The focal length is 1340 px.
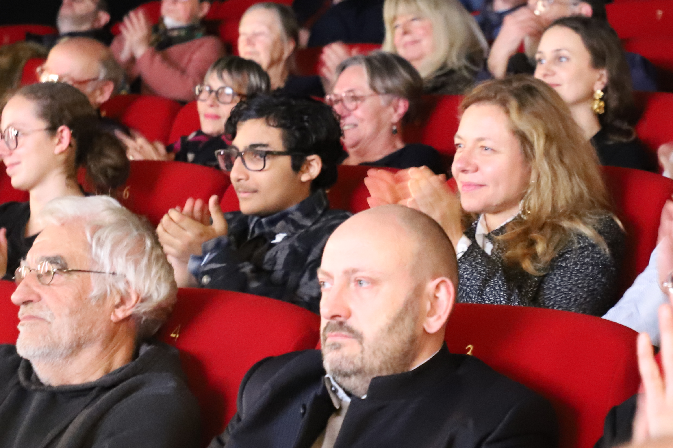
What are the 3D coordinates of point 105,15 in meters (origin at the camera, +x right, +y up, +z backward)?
(-1.04, 0.94, -6.08)

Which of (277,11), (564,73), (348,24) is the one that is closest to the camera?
(564,73)

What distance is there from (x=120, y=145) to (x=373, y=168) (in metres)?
0.67

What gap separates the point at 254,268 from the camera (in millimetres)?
2902

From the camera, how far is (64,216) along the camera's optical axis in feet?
7.70

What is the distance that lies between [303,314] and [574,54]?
1.35 metres

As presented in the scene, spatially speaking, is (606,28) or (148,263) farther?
(606,28)

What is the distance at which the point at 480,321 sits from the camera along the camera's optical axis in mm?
2095

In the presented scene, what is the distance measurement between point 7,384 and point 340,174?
1.22m

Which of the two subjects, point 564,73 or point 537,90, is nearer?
point 537,90

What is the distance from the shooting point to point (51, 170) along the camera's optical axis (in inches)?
134

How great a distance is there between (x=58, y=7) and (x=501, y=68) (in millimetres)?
3400

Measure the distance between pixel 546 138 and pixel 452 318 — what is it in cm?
62

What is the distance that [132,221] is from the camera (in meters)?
2.38

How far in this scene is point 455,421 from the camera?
1.84 meters

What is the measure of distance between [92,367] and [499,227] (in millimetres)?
850

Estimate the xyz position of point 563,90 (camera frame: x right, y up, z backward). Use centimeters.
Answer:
(56, 33, -325)

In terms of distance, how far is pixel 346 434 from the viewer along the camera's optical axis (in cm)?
193

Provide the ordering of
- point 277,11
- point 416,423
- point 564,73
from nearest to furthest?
point 416,423 < point 564,73 < point 277,11

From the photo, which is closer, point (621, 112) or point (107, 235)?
point (107, 235)

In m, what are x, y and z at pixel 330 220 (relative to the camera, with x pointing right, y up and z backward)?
(-0.01, 0.01, -2.89)

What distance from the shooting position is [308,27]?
19.2ft

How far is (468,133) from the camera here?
268 cm
